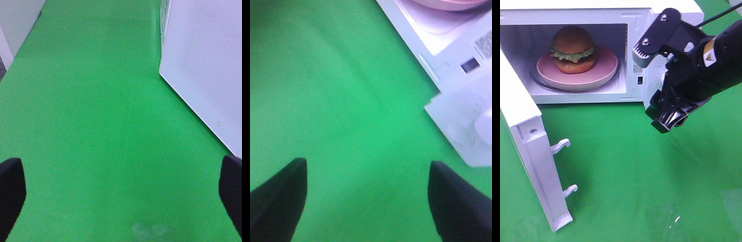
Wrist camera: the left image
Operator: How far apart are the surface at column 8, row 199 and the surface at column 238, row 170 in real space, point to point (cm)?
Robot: 8.1 cm
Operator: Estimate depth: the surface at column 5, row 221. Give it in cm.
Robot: 10.5 cm
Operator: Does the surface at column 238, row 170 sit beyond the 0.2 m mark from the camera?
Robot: no
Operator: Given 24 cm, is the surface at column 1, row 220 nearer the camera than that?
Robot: yes
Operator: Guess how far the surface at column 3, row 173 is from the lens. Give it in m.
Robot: 0.104 m
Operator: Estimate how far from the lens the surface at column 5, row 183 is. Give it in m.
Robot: 0.104 m
